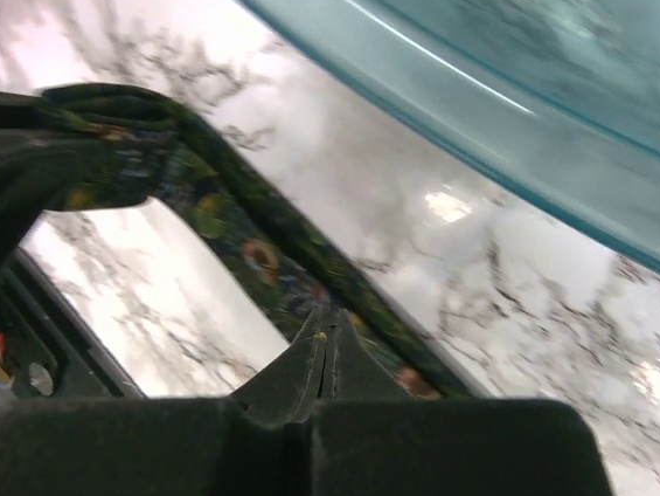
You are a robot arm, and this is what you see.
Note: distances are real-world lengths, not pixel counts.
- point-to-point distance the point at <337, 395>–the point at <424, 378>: 12.4 centimeters
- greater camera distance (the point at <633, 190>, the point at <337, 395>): the point at <633, 190>
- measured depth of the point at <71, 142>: 16.4 centimeters
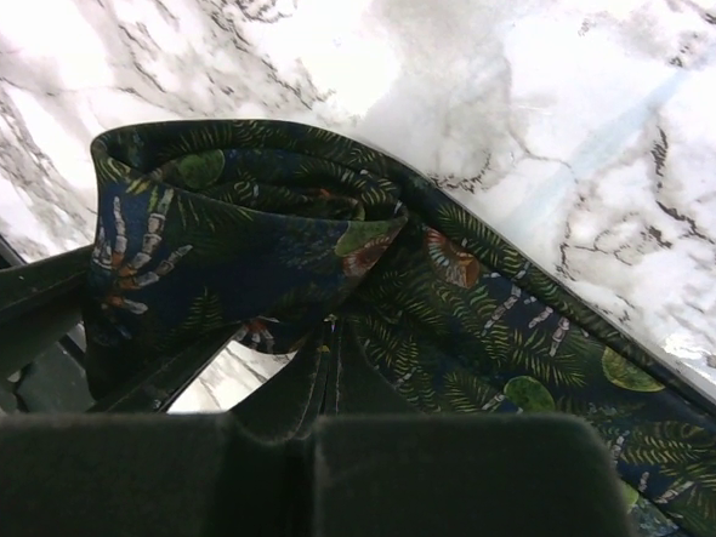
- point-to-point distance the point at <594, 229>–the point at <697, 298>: 3.0 centimeters
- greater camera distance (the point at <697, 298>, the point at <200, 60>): the point at <200, 60>
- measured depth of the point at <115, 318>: 9.5 centimeters
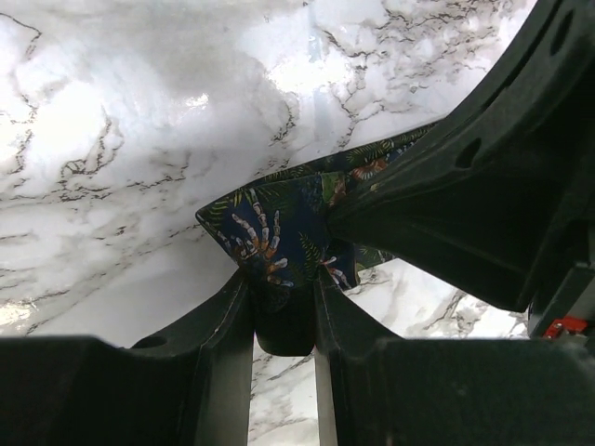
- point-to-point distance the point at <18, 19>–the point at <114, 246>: 8.6 centimeters
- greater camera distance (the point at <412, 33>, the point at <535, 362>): the point at <412, 33>
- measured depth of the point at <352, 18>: 18.0 centimeters
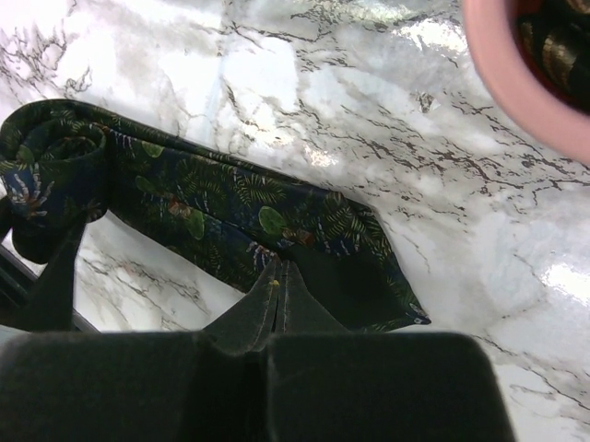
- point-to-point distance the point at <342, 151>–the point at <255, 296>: 8.1 centimeters
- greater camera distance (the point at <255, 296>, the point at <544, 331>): the point at <544, 331>
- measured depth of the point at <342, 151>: 15.8 centimeters
